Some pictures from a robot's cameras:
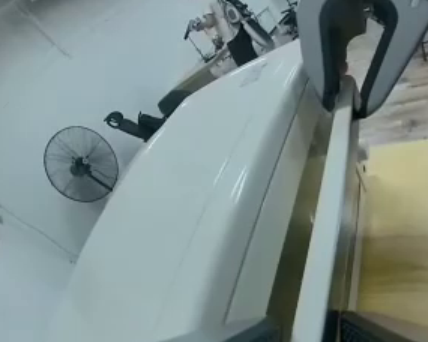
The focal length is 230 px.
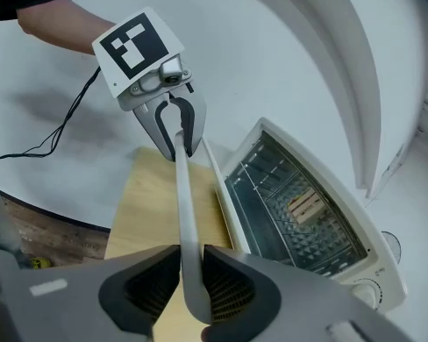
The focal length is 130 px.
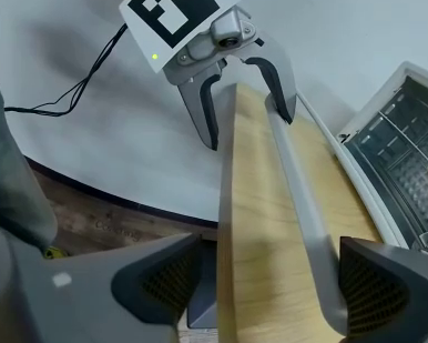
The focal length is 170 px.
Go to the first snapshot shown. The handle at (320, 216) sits ten centimetres from the camera.
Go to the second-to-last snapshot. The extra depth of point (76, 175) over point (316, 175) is twenty-one centimetres.
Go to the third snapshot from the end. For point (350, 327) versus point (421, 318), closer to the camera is point (350, 327).
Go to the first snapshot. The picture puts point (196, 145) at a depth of twenty centimetres.
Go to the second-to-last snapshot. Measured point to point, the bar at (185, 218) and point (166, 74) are sixteen centimetres apart.
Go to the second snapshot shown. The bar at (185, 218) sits thirteen centimetres from the camera.
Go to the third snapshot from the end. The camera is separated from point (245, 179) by thirteen centimetres.
